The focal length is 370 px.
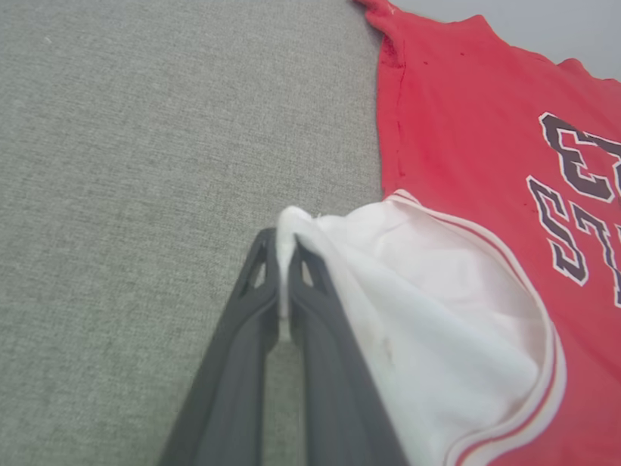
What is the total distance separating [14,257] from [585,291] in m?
0.269

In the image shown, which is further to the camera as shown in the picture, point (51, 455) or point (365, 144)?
point (365, 144)

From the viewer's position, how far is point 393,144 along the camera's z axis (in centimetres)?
21.7

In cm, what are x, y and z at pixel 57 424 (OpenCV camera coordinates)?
(-8.3, 6.3, 11.8)

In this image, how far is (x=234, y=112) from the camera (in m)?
0.200

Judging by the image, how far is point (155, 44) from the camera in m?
0.215

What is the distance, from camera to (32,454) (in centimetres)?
11.4

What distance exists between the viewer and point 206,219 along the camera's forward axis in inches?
6.40

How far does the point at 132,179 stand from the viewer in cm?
16.3

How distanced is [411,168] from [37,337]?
190 millimetres

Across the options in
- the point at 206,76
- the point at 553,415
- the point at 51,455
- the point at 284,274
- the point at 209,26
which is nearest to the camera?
the point at 284,274

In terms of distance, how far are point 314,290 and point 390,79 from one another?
0.718 ft

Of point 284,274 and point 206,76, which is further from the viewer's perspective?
point 206,76

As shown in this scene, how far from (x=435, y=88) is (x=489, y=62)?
10.1 cm

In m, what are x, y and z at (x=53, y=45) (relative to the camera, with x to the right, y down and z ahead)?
(-0.145, -0.105, 0.193)

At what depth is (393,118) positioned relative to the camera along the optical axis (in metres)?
0.231

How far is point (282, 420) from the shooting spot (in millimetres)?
137

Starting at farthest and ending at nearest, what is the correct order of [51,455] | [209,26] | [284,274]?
[209,26], [51,455], [284,274]

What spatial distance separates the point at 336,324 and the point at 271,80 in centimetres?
19.1

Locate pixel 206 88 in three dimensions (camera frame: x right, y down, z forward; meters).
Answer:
(-0.060, -0.083, 0.205)

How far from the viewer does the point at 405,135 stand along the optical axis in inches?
8.90

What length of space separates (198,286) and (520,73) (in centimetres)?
33.5

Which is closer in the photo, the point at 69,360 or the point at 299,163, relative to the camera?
the point at 69,360
